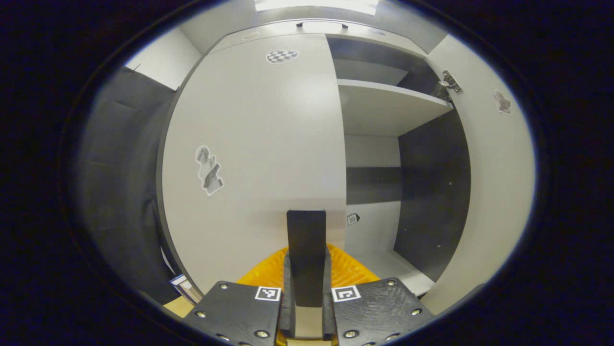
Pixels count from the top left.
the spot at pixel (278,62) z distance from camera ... 164 mm
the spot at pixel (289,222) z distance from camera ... 116 mm
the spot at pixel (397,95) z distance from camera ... 193 mm
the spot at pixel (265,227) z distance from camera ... 153 mm
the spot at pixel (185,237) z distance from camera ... 157 mm
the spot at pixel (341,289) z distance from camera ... 62 mm
